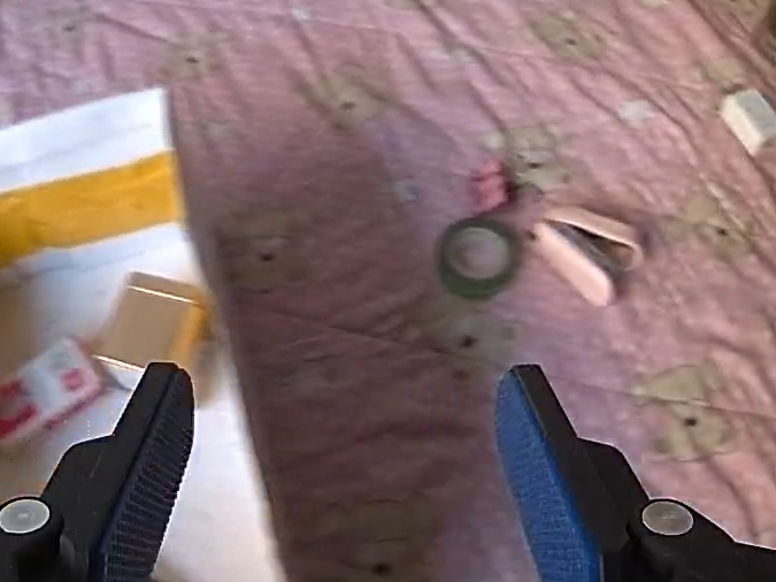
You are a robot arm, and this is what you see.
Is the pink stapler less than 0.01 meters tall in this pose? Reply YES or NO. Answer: NO
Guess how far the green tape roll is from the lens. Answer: The depth is 0.393 meters.
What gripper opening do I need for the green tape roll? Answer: Around 0.047 meters, I'd say.
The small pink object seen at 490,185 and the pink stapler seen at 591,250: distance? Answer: approx 0.075 meters
